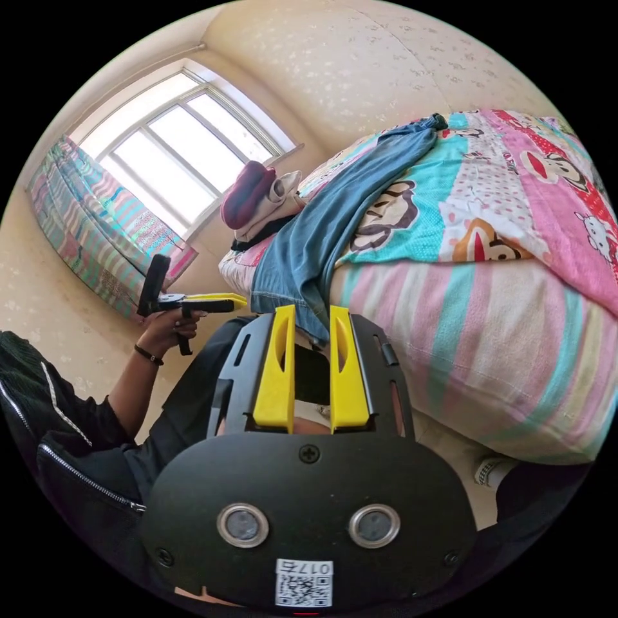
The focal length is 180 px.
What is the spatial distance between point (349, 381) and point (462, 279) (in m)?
0.13

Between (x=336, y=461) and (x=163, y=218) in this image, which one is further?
(x=163, y=218)

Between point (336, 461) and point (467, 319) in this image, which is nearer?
point (336, 461)

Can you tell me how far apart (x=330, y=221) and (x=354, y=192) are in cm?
13.2

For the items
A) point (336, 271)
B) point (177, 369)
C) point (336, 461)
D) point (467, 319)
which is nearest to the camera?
point (336, 461)

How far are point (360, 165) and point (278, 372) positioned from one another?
2.282 feet

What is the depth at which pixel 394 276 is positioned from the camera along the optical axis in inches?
6.52

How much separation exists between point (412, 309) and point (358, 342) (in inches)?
3.40

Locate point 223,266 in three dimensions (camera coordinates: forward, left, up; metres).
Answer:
(0.860, 0.448, 0.255)

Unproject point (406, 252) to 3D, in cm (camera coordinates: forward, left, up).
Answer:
(15.8, -9.6, 6.2)

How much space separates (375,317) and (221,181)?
1947 millimetres

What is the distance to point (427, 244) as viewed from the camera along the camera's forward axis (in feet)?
0.48

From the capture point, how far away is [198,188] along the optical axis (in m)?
1.24

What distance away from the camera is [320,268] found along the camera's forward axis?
25.7 centimetres

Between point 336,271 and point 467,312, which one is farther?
point 336,271

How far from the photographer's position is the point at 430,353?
13.3 cm

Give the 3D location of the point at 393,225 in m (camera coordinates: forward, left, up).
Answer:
(0.207, -0.110, 0.118)

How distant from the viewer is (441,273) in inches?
5.10

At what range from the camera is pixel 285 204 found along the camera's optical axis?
540mm

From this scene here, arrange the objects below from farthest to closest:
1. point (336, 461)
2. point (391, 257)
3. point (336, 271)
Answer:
point (336, 271) → point (391, 257) → point (336, 461)

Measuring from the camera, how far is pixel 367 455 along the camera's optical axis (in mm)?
43

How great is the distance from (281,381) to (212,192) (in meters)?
1.90

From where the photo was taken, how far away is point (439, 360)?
5.01 inches
